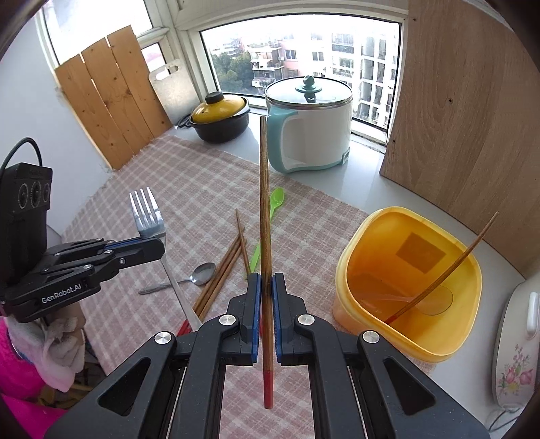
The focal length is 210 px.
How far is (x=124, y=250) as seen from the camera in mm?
134

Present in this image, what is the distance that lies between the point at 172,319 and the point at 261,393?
175mm

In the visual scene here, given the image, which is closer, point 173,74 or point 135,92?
point 135,92

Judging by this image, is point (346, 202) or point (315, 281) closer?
point (315, 281)

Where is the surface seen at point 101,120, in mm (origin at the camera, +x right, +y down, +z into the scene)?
(-509, -306, 429)

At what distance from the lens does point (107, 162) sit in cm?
51.8

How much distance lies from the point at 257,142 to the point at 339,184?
234mm

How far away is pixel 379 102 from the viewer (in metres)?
0.394

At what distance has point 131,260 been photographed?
0.133 meters

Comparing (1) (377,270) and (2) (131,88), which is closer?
(1) (377,270)

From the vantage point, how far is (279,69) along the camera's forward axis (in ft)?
1.604

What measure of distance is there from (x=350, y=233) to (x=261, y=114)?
0.463 m

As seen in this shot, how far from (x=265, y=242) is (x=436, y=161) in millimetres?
354

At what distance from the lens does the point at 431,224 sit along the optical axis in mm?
159

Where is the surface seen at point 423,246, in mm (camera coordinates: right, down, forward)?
(164, 27, 179)

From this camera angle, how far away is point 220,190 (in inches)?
16.33

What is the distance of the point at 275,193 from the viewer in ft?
1.239
